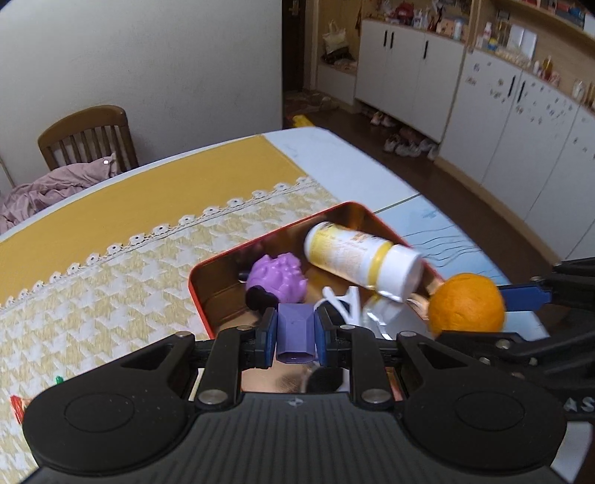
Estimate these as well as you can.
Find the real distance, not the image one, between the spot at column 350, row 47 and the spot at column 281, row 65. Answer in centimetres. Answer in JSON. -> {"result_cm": 186.6}
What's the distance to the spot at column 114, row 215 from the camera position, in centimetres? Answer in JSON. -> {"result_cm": 34.6}
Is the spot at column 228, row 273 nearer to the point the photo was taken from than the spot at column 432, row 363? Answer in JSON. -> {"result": false}
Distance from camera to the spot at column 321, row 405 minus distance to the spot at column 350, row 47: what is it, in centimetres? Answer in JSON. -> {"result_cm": -222.7}
